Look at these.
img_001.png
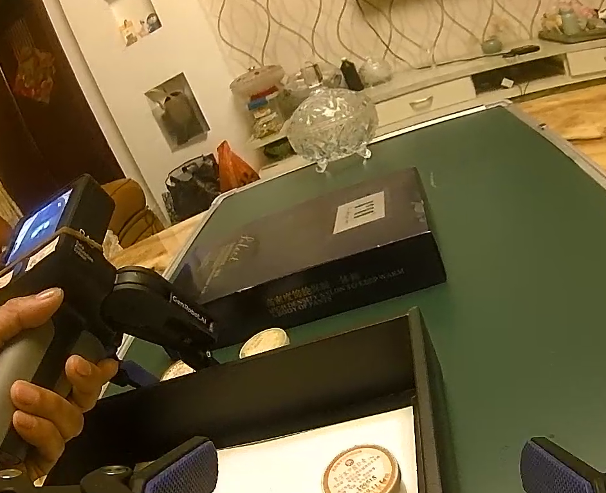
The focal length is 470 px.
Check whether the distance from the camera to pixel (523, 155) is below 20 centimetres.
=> No.
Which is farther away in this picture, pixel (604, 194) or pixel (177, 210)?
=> Pixel (177, 210).
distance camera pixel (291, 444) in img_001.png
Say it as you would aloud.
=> Twenty-eight centimetres.
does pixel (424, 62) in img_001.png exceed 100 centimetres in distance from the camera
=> Yes.
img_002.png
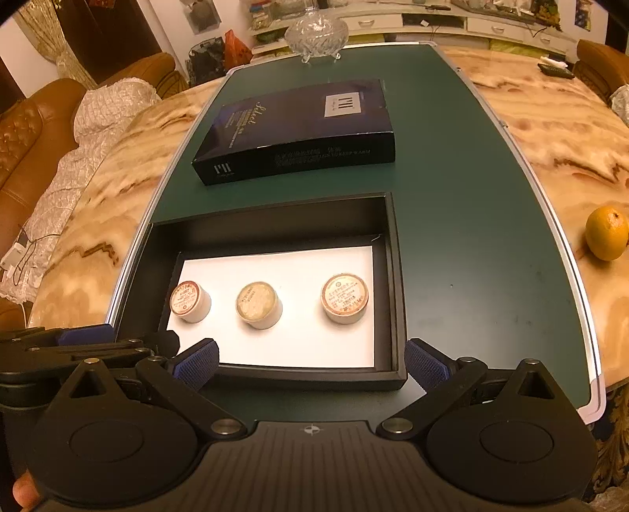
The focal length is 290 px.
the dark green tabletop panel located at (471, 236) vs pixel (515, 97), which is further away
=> Pixel (515, 97).
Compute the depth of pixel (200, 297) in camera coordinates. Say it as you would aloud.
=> Twenty-seven centimetres.
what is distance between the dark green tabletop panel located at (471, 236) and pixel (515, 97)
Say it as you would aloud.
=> Forty-one centimetres.
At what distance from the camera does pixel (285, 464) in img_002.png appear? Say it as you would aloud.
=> Five centimetres.
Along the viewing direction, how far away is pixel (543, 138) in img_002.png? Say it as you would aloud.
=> Thirty-three centimetres.
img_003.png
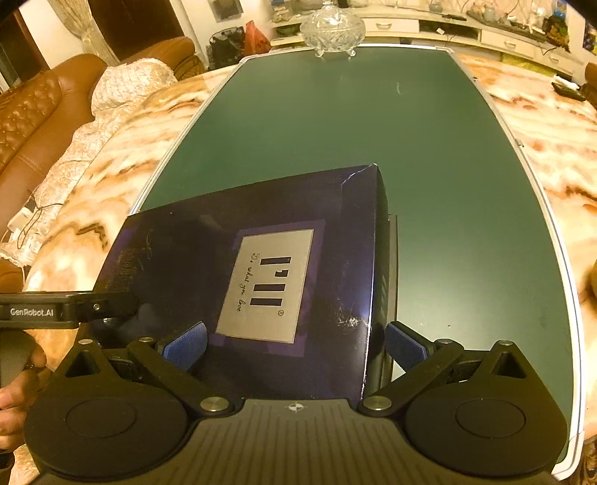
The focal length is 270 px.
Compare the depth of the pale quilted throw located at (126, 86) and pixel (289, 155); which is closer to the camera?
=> Pixel (289, 155).
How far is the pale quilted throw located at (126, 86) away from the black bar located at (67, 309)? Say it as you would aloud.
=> One hundred forty-four centimetres.
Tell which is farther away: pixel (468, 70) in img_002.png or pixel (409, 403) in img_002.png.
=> Pixel (468, 70) in img_002.png.
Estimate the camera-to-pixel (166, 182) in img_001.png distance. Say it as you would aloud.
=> Two hundred thirty centimetres.
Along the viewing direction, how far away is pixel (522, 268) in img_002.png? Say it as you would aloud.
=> Twenty-four centimetres.
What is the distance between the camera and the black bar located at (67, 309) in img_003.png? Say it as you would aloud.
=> Eleven centimetres.
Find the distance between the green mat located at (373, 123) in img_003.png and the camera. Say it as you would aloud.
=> Thirty-five centimetres.
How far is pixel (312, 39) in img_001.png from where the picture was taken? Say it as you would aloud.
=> Two hundred fifteen centimetres.
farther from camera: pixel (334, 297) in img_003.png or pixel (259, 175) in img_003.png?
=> Pixel (259, 175) in img_003.png.
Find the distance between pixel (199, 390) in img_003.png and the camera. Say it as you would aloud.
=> Six centimetres.
